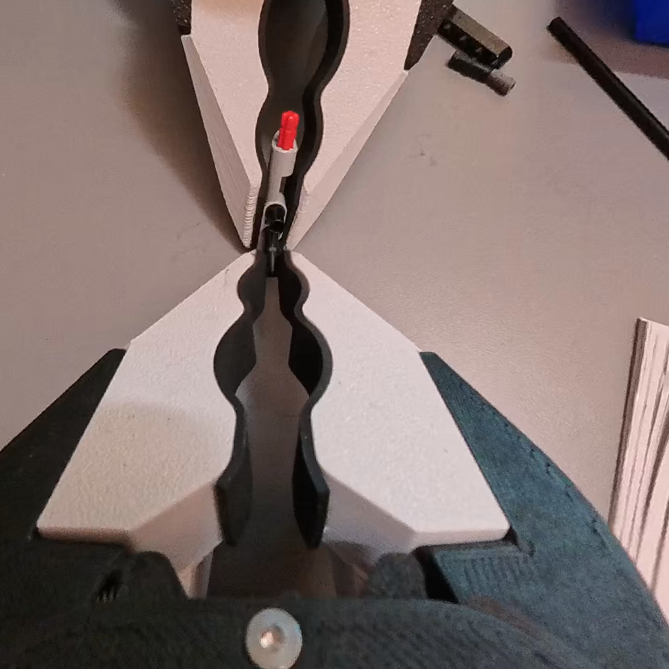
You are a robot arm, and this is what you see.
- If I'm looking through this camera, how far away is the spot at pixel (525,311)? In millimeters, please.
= 169
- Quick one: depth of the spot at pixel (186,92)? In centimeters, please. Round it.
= 18
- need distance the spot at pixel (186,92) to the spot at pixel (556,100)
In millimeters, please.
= 143
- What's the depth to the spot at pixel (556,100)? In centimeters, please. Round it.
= 19
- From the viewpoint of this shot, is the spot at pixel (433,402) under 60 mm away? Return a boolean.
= False
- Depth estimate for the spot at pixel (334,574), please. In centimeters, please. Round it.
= 14
